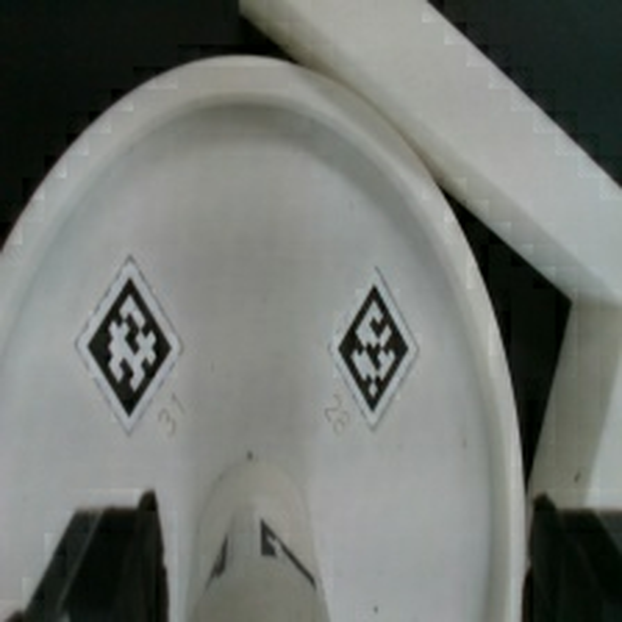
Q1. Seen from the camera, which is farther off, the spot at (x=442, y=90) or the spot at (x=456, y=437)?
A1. The spot at (x=456, y=437).

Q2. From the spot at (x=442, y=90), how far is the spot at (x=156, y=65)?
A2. 0.099 metres.

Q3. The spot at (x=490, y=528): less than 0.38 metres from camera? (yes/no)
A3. Yes.

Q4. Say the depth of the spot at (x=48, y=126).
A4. 0.152 metres.

